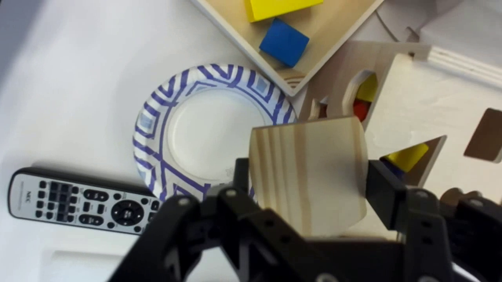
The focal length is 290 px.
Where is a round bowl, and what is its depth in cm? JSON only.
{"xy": [216, 133], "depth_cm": 28.2}
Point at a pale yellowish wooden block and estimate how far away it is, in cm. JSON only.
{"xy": [307, 172], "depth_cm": 15.6}
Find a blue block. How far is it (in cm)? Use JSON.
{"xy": [284, 42], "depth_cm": 24.6}
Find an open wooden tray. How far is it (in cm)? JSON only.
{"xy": [341, 15], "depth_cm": 25.9}
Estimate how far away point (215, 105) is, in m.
0.27
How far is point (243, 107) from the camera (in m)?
0.28
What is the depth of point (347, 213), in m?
0.16
